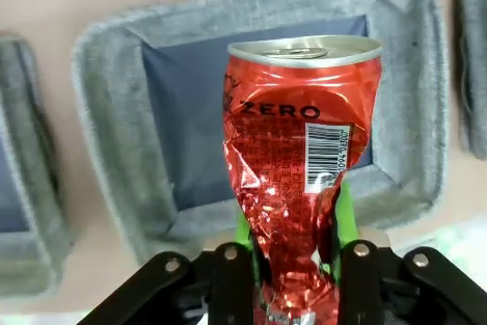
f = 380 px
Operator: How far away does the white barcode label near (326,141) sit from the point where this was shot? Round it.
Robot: about 11 cm
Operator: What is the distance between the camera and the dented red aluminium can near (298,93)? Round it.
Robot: about 11 cm
